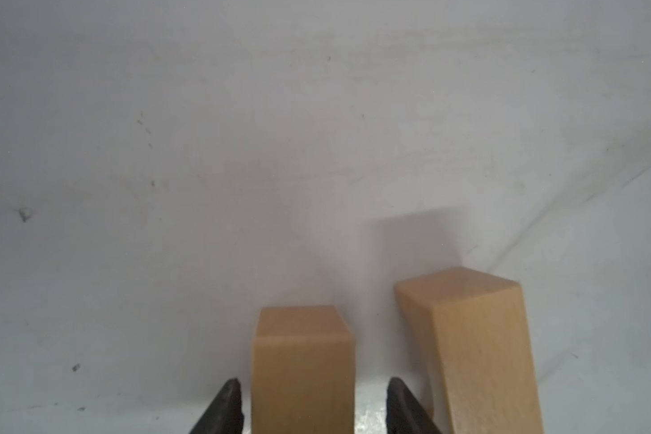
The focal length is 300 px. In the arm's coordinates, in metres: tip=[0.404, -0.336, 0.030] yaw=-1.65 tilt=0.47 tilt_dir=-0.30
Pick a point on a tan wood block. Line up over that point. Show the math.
Tan wood block: pixel (302, 406)
Spot straight below the gripper: (312, 399)
Gap right in the image ≈ -0.003 m
Gap up in the image ≈ 0.005 m (measured in the arm's xy plane; from this camera angle, the point appears below the landing spot)
Image right, in the arm's axes = (cos(yaw), sin(yaw)) = (cos(-1.65), sin(-1.65)) = (-0.079, -0.997)
Image up, in the arm's axes = (-sin(yaw), cos(yaw)) = (0.997, -0.079)
Move = gap right * image right + gap up * image up = -0.003 * (-0.079, -0.997) + 0.005 * (0.997, -0.079) = (0.005, 0.003) m
Goal = tip + move = (0.404, -0.336) + (0.005, 0.003) = (0.409, -0.333) m
Distance to move = sqrt(0.005^2 + 0.003^2) = 0.006 m
Already lined up (within 0.02 m)? 0.006 < 0.02, so yes
